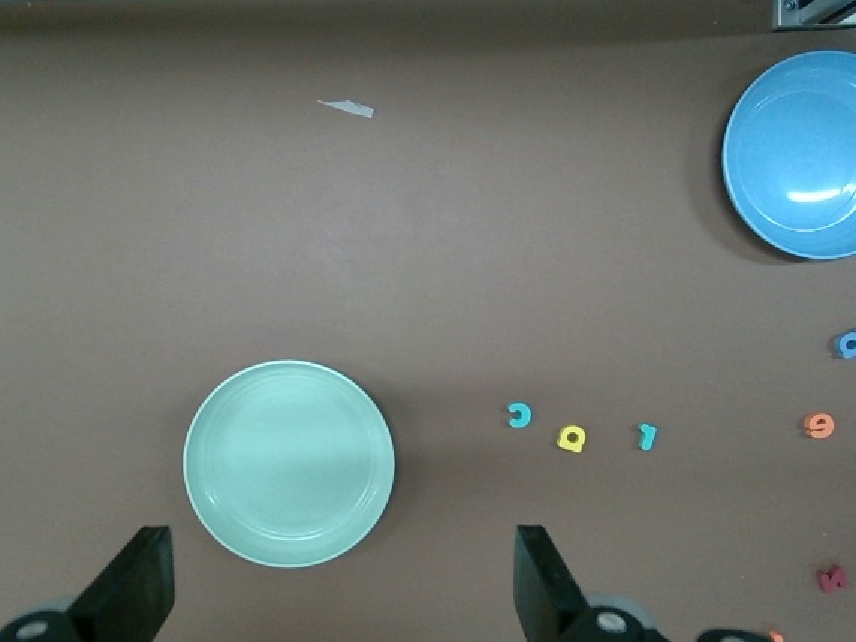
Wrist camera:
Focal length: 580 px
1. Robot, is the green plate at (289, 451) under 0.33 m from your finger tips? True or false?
false
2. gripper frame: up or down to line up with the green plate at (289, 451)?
down
